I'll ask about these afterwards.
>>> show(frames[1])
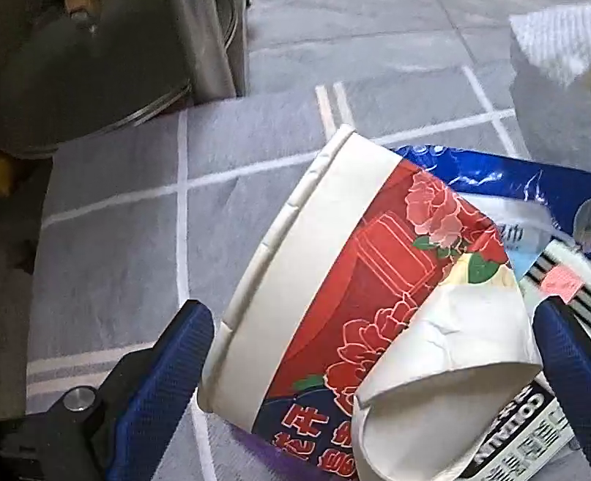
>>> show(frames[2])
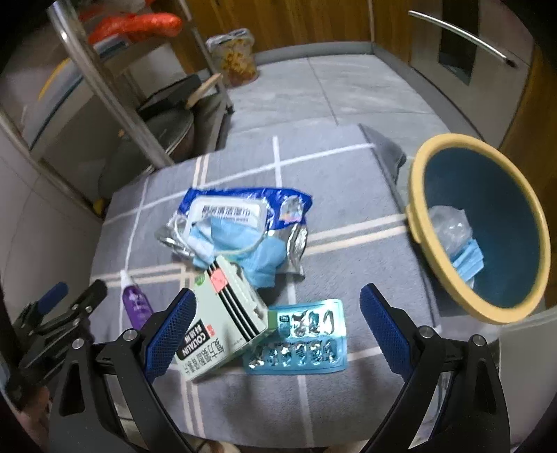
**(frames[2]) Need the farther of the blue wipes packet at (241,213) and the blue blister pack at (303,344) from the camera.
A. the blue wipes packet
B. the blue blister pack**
A.

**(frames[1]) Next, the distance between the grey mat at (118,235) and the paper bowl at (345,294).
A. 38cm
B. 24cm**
B.

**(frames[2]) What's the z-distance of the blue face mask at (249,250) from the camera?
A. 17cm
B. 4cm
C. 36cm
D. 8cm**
A.

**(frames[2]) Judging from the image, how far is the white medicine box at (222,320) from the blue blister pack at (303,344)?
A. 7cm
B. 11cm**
A.

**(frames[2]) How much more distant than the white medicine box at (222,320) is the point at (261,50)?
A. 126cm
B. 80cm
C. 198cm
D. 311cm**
B.

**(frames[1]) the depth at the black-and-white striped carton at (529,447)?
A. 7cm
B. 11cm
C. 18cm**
C.

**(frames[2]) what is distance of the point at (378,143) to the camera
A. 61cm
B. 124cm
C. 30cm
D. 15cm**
C.

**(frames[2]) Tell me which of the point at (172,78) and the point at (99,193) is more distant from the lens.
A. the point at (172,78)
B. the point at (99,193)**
A.

